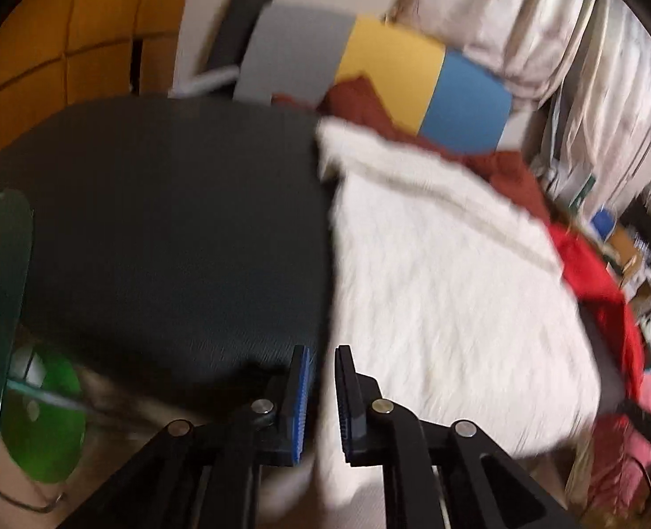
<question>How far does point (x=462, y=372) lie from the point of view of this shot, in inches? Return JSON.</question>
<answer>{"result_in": 6.9}</answer>
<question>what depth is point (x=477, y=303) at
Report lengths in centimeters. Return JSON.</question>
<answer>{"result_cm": 23.2}</answer>
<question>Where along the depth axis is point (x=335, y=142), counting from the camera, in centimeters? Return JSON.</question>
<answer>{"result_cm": 33.0}</answer>
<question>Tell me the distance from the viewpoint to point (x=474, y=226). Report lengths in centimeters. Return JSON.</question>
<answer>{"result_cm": 33.3}</answer>
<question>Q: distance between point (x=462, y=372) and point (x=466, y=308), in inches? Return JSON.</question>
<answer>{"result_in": 2.6}</answer>
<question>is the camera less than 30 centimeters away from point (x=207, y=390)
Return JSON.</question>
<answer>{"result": true}</answer>
